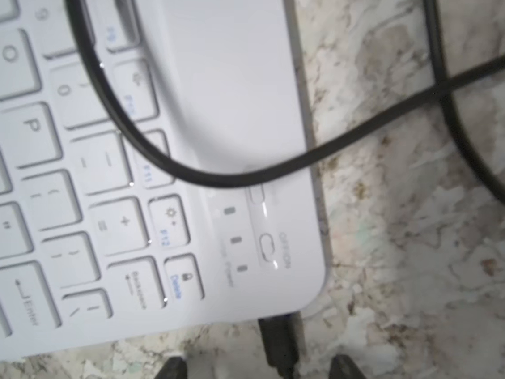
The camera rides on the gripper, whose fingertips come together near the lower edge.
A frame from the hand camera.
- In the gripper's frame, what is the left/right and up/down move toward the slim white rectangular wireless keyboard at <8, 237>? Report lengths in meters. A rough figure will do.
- Left by 0.07 m; up by 0.04 m
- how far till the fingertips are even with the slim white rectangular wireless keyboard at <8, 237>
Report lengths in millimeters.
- 12 mm
